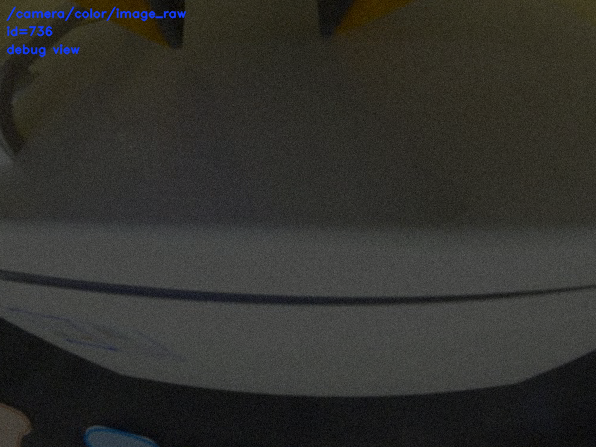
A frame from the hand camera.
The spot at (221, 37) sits 0.16 meters from the camera.
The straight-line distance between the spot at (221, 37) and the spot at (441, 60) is 0.10 meters.
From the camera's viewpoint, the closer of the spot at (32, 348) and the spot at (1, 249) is the spot at (1, 249).
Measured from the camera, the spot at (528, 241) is 0.09 meters away.
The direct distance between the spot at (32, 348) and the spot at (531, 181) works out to 0.79 meters.
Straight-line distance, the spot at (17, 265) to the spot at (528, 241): 0.16 meters.
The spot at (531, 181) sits 0.10 meters from the camera.
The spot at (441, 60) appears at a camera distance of 0.14 meters.
